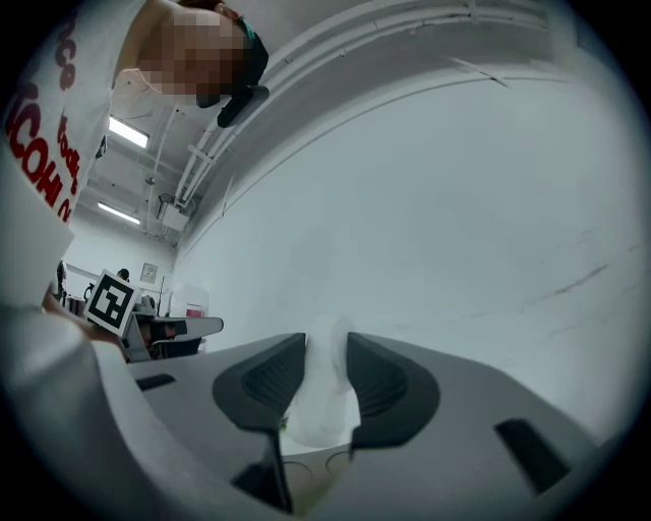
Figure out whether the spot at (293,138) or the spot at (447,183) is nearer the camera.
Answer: spot at (447,183)
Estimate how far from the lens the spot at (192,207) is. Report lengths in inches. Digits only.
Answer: 79.8
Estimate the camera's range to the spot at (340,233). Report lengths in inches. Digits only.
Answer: 19.0
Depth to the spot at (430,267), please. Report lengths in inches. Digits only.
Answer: 12.6
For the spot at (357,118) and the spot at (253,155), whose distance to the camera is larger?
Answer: spot at (253,155)
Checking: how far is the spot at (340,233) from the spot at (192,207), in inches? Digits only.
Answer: 113.1
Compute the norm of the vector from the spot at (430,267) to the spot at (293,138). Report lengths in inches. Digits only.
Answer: 46.1
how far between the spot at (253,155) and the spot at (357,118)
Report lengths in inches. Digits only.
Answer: 46.7
